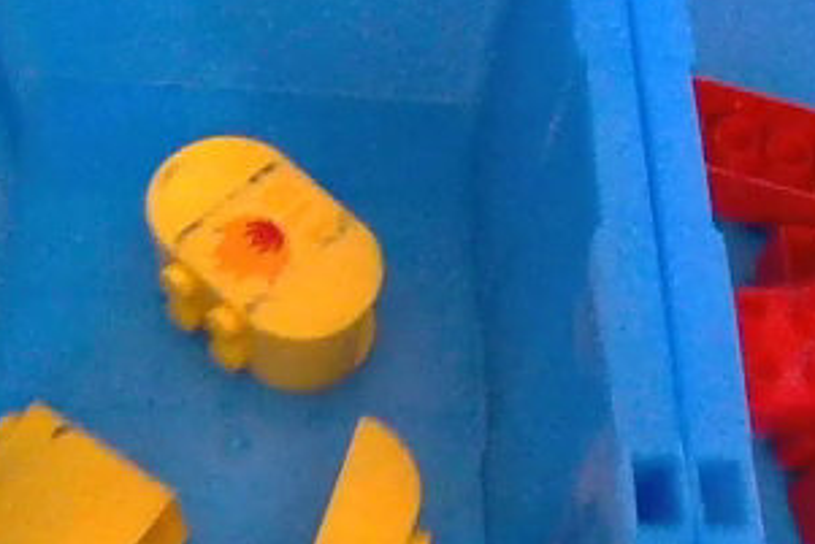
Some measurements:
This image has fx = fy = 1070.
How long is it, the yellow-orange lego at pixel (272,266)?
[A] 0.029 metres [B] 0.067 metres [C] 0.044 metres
B
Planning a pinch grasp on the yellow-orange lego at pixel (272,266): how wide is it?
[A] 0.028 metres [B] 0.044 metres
B
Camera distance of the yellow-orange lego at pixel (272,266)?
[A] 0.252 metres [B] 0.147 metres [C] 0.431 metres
A
